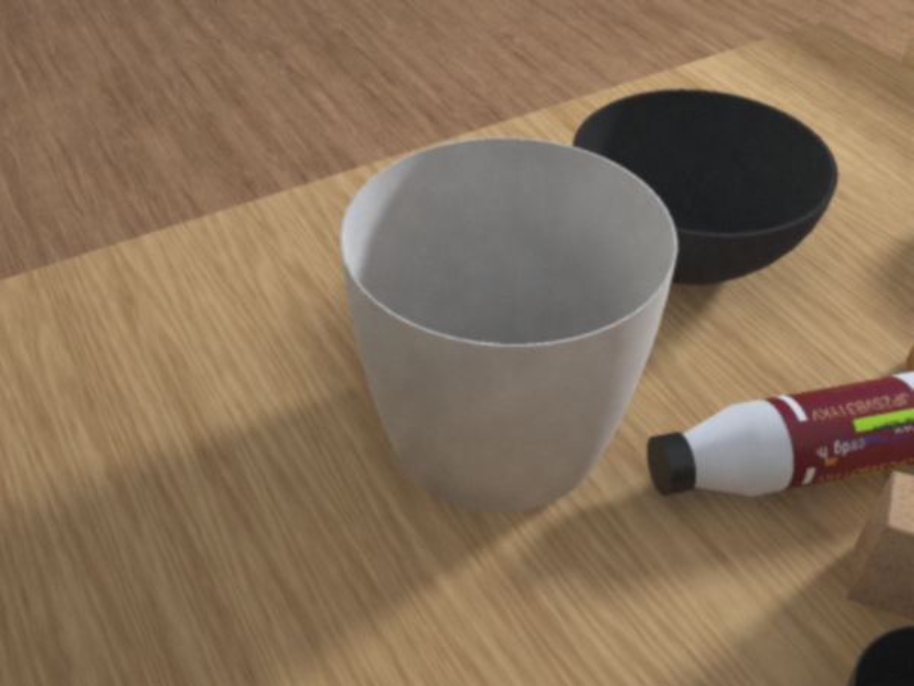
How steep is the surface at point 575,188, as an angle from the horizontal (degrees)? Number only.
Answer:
87
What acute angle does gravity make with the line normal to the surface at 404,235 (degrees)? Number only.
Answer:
85
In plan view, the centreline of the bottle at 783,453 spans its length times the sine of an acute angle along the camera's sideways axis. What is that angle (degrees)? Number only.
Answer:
76
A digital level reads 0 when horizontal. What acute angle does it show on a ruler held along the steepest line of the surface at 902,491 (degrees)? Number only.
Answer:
0
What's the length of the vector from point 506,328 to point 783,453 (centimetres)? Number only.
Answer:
17.0
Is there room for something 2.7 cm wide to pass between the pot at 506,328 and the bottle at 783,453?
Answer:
nope
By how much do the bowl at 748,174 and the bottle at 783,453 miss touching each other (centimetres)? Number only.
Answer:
8.6
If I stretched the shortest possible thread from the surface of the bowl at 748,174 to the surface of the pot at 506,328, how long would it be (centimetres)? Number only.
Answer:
4.6
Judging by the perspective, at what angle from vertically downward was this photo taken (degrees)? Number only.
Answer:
46
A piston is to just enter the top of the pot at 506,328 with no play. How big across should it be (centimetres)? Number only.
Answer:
14.8
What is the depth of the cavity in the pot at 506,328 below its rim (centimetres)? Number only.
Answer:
13.2
